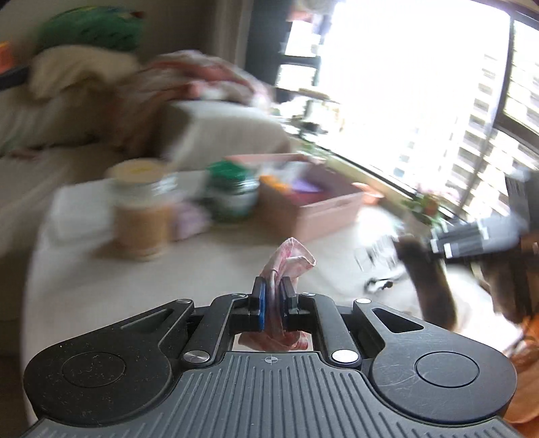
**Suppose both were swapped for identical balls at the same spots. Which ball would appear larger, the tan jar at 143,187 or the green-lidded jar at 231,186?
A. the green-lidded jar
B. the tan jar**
B.

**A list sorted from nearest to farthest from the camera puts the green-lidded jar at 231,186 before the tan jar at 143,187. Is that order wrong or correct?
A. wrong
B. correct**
A.

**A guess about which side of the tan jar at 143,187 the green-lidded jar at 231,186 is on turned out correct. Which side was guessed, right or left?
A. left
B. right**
B.

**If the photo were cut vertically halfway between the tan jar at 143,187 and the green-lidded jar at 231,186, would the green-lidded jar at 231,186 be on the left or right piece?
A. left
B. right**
B.

